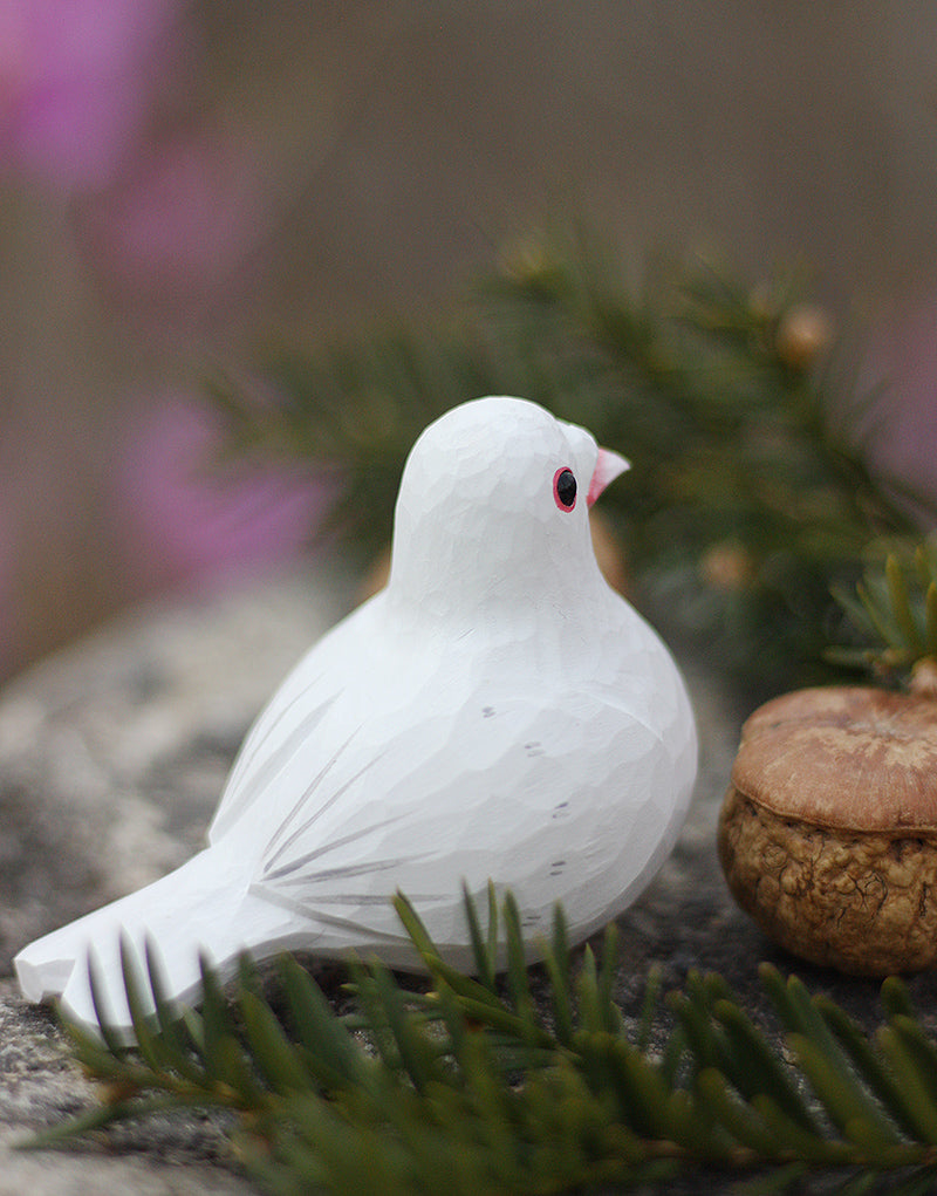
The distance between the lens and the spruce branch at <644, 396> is 9 in.
